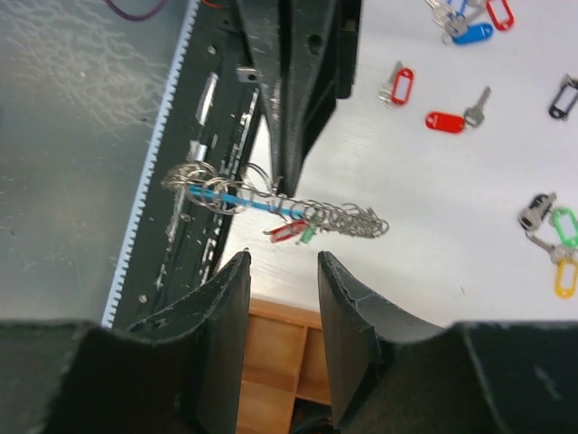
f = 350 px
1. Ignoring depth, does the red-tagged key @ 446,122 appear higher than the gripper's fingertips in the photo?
Yes
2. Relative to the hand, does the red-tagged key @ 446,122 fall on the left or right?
Right
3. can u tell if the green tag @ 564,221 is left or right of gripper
Right
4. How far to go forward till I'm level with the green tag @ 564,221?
17.9 centimeters
